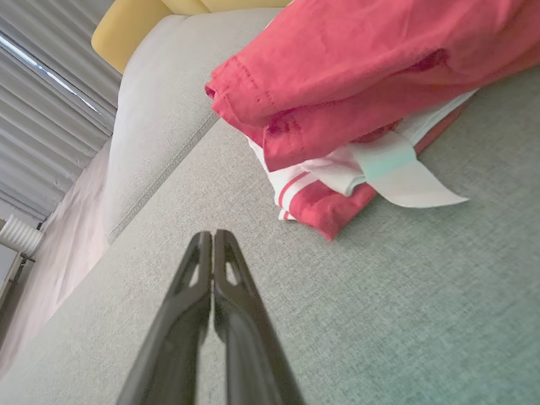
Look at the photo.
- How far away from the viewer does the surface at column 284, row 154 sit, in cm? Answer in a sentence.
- Measured from the camera, the surface at column 284, row 154 is 15.9 cm away.
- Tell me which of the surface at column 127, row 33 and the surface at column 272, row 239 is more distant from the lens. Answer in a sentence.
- From the camera's viewpoint, the farther of the surface at column 127, row 33 and the surface at column 272, row 239 is the surface at column 127, row 33.
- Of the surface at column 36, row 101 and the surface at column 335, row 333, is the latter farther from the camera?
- No
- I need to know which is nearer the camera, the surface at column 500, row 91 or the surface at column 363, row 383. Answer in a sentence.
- Between the surface at column 500, row 91 and the surface at column 363, row 383, the one closer to the camera is the surface at column 363, row 383.
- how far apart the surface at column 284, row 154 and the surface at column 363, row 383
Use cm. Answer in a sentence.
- The surface at column 284, row 154 and the surface at column 363, row 383 are 9.8 cm apart.
